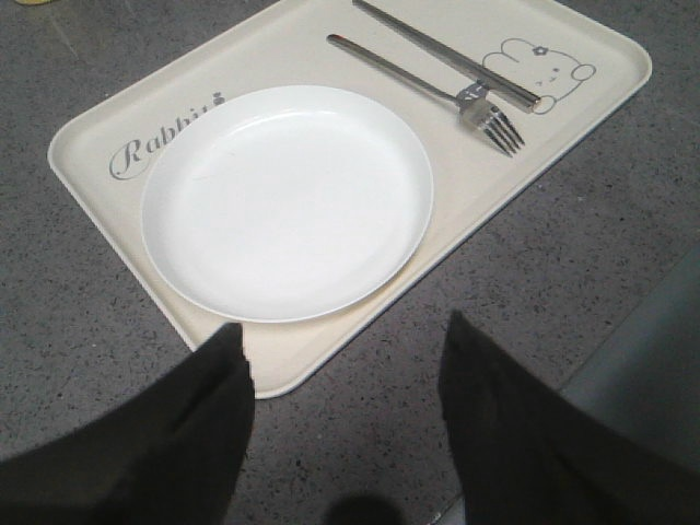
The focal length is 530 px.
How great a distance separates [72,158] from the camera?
0.388 meters

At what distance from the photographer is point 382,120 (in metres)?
0.371

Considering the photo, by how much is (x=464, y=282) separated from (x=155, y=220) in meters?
0.196

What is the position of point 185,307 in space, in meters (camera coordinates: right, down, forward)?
(-0.098, 0.041, 0.318)

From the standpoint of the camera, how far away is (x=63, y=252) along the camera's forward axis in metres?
0.348

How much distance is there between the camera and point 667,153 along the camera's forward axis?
1.177 feet

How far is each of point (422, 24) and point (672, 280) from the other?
10.74 inches

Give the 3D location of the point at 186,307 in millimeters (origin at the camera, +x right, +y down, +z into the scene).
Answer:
(-97, 41, 318)

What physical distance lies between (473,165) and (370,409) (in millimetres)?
176

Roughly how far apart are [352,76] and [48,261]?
0.824 feet

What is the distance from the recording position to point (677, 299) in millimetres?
305

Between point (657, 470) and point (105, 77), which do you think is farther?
point (105, 77)

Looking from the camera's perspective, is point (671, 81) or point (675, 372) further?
point (671, 81)

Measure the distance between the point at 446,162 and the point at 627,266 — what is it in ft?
0.419

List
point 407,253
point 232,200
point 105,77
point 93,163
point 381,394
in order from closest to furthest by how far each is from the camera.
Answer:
point 381,394 → point 407,253 → point 232,200 → point 93,163 → point 105,77

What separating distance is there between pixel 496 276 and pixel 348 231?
3.69 inches

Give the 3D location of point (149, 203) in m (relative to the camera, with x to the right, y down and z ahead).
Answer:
(-0.129, -0.022, 0.344)

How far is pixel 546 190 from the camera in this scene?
0.350 m

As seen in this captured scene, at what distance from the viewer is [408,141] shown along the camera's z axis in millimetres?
358

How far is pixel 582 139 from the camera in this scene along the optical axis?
0.369 m

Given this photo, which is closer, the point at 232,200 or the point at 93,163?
the point at 232,200

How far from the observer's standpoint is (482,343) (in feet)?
0.339

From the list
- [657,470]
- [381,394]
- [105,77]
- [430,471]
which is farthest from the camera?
[105,77]
